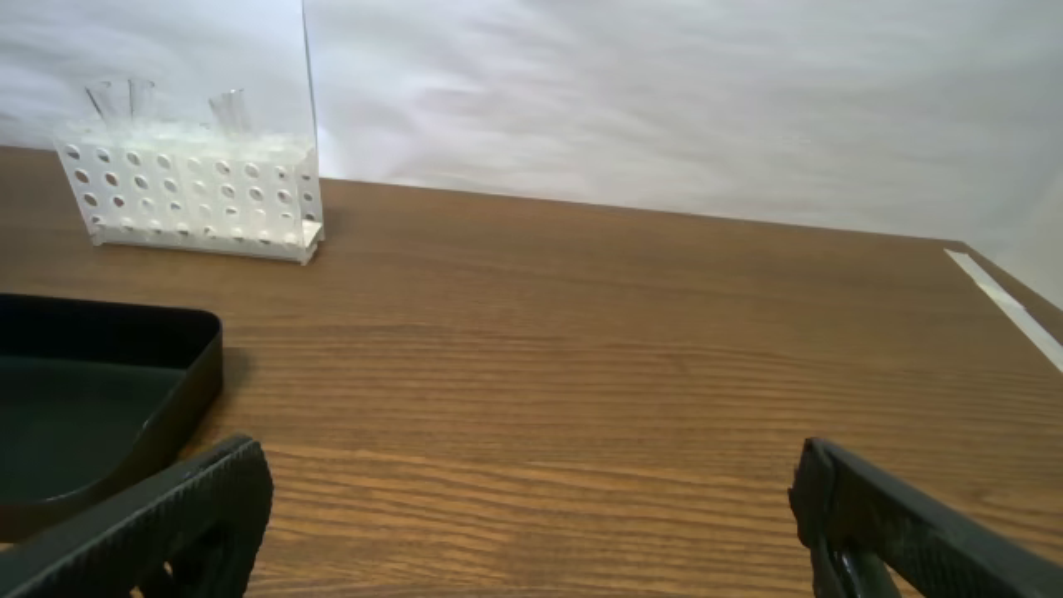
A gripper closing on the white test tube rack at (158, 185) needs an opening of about 9.8 centimeters.
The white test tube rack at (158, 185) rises 9.2 centimeters from the tabletop.
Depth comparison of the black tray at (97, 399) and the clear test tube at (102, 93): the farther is the clear test tube.
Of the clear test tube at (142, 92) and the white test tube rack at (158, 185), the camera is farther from the clear test tube.
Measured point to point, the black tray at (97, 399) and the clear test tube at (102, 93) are 42.1 centimeters apart.
